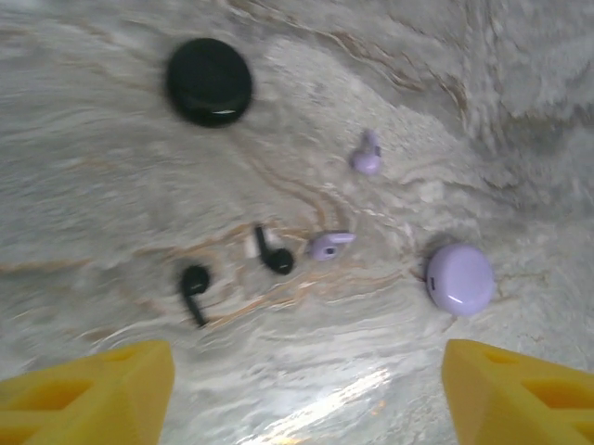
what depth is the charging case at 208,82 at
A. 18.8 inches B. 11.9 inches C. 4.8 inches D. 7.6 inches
D. 7.6 inches
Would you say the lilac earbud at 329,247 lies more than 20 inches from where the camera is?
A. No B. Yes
A. No
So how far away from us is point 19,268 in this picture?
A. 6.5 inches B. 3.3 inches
A. 6.5 inches
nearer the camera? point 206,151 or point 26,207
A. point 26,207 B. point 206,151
A. point 26,207
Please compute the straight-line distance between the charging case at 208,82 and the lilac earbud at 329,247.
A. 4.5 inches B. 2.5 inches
A. 4.5 inches
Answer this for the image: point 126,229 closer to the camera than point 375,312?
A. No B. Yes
B. Yes
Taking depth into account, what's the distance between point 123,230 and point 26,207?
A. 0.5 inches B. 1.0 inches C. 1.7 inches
C. 1.7 inches
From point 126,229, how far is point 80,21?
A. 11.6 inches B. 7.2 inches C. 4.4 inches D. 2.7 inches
C. 4.4 inches
